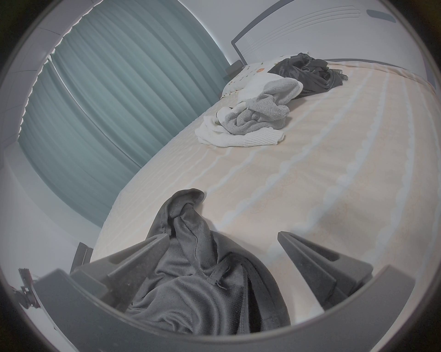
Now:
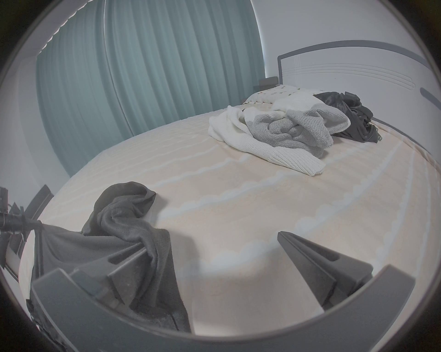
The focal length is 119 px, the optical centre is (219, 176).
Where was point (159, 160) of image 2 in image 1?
[172, 178]
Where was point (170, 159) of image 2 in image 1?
[180, 173]
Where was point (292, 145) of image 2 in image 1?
[257, 127]
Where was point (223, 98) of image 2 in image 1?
[202, 101]
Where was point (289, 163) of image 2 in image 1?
[257, 142]
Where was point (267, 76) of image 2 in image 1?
[231, 63]
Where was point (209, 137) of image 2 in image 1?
[201, 145]
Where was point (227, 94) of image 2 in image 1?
[203, 96]
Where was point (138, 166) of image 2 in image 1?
[159, 189]
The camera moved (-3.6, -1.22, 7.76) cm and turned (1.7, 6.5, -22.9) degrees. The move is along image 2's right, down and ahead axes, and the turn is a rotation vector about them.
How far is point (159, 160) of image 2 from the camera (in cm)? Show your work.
Match in image 1: (172, 178)
Lens distortion: small
With the camera's turn undone = (172, 178) rotated by (-1.7, -6.5, 22.9) degrees = (158, 159)
Parallax in x = 158 - 159 = -1 px, too small to triangulate
Depth by eye: about 29.3 cm
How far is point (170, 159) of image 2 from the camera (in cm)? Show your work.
Match in image 1: (180, 173)
Lens distortion: small
With the camera's turn undone = (180, 173) rotated by (-1.7, -6.5, 22.9) degrees = (169, 158)
Parallax in x = 169 - 170 = -1 px, too small to triangulate
Depth by eye: about 28.4 cm
